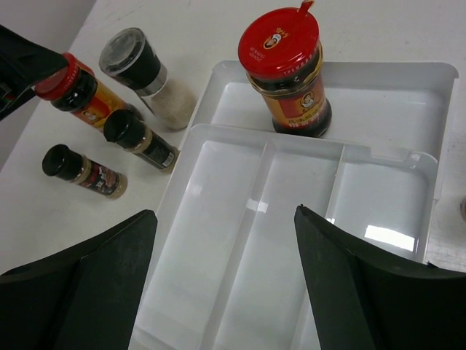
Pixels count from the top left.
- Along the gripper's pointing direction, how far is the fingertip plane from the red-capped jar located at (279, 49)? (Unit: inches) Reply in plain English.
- Looking down the gripper's axis, the fingertips are behind the red-capped jar located at (279, 49) by 5.4 in.
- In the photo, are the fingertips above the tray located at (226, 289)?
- Yes.
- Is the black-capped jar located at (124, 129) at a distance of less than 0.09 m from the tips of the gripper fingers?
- No.
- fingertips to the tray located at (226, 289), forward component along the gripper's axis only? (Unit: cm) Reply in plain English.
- The gripper's remaining advance to be level with the tray located at (226, 289) is 2.3 cm.
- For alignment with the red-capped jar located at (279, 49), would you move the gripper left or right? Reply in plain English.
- Compared with the jaws, the red-capped jar located at (279, 49) is off to the right.
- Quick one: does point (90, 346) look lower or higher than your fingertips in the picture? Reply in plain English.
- In the picture, point (90, 346) appears lower than the fingertips.
